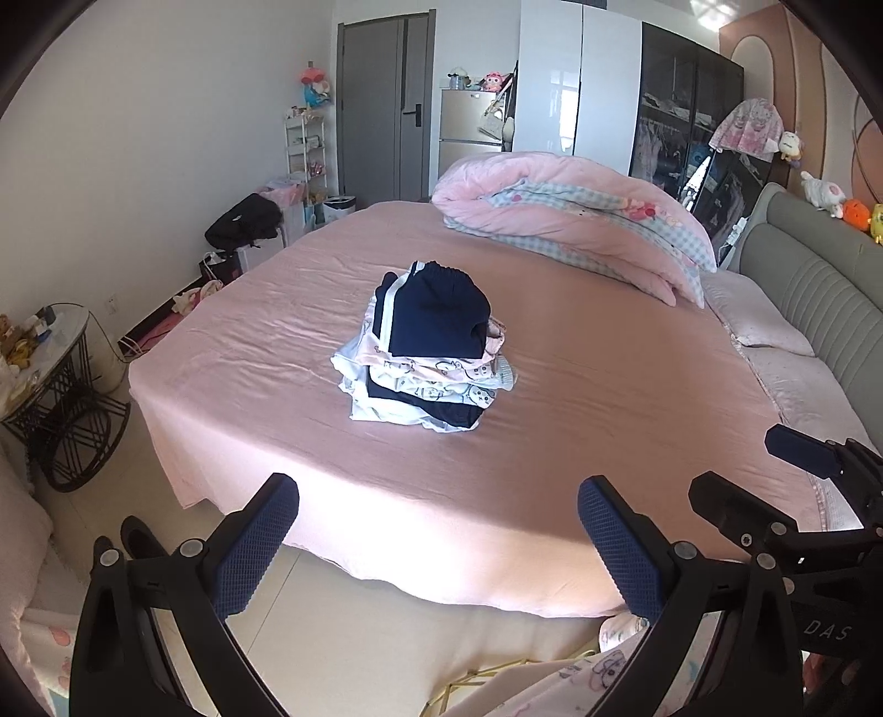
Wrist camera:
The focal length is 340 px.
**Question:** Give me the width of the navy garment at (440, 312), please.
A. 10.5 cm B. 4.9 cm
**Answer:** A.

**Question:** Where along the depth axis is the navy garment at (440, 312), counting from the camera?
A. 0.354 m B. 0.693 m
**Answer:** A.

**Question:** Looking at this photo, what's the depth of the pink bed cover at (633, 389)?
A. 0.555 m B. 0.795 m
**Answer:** A.

